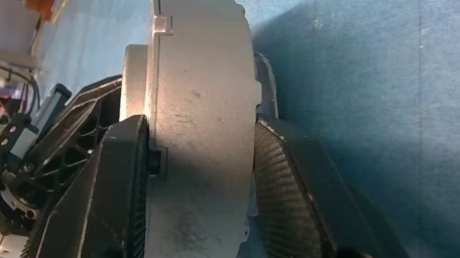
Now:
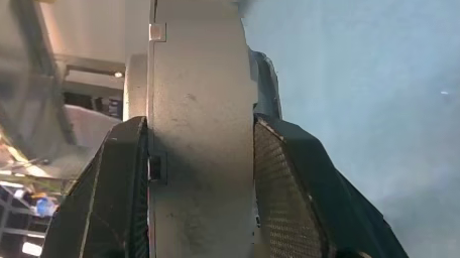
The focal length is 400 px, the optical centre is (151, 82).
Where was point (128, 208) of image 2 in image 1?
on the gripper
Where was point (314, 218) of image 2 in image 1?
on the gripper
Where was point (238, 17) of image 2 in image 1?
moved
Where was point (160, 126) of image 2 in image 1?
moved
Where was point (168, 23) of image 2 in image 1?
moved
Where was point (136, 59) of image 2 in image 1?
moved
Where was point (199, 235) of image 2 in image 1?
moved
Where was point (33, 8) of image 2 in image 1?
out of view
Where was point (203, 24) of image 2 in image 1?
moved
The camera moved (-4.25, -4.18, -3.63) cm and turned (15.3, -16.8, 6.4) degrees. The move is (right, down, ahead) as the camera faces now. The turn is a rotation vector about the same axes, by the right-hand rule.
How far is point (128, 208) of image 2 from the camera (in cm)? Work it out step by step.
Same point in image 1: it moves with the camera, so can't triangulate
Depth ≈ 6.6 cm
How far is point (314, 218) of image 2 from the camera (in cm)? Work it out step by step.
Same point in image 1: it moves with the camera, so can't triangulate
Depth ≈ 6.3 cm
